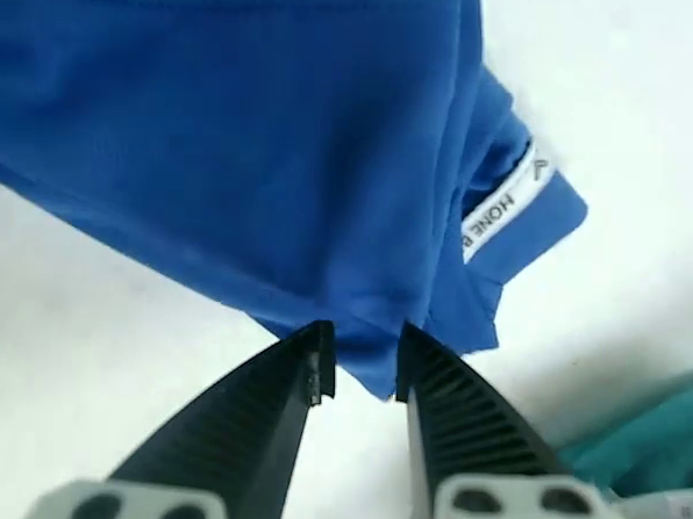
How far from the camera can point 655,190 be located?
162mm

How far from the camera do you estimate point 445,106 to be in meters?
0.135

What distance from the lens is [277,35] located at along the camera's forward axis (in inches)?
5.32

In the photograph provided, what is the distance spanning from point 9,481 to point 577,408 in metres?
0.189

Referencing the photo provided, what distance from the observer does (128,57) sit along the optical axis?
13.4cm

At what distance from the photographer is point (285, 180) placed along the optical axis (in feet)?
0.476

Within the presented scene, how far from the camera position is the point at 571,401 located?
0.182 meters

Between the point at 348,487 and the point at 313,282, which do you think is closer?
the point at 313,282

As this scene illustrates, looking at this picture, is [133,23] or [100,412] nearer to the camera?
[133,23]

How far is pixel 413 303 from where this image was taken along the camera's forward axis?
0.149 metres

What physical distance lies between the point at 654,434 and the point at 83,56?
0.205 metres

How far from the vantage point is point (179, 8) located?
132 mm

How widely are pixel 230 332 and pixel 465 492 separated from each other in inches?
3.98

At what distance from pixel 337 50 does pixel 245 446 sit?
9.8 cm

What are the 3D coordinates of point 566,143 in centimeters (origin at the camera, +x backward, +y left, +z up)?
(-15.4, -6.5, 3.4)

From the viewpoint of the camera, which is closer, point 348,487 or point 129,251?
point 129,251

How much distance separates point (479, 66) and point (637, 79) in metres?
0.052

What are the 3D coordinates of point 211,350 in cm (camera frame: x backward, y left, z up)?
(-16.1, 4.1, -2.8)

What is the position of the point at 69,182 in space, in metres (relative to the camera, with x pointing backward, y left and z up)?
(-0.139, 0.072, 0.020)

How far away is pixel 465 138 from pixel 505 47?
0.028 metres

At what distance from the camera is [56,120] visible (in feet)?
0.442
